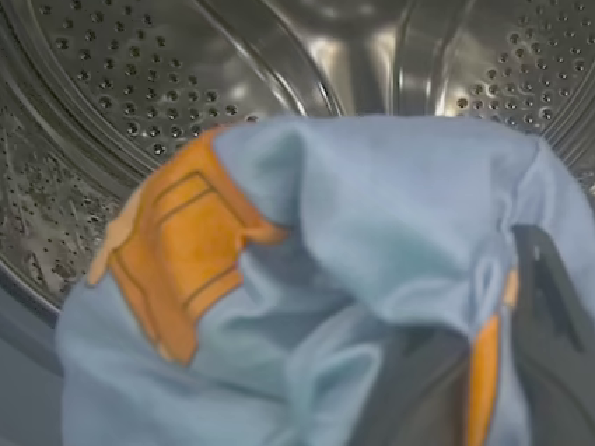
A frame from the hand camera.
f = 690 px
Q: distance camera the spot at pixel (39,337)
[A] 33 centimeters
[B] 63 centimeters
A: A
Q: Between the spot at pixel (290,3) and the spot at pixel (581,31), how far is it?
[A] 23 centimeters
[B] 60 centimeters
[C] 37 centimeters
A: A
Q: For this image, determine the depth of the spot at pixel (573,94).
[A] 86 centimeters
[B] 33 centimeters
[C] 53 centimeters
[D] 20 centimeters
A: C
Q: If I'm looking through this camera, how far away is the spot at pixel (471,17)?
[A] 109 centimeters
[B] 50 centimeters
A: B
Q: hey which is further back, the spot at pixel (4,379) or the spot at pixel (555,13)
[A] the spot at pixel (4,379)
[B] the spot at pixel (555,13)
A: B
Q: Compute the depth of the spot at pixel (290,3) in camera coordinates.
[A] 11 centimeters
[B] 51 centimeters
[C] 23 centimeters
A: B
